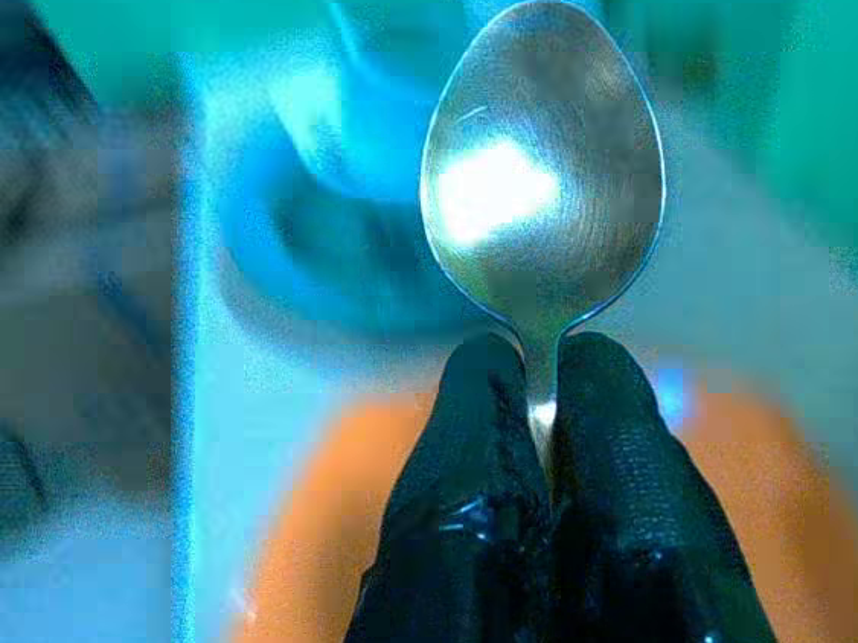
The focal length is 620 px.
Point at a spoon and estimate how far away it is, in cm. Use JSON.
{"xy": [543, 166], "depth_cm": 11.2}
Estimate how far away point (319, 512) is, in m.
0.220
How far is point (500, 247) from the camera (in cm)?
11.2
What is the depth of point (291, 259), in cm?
29.5
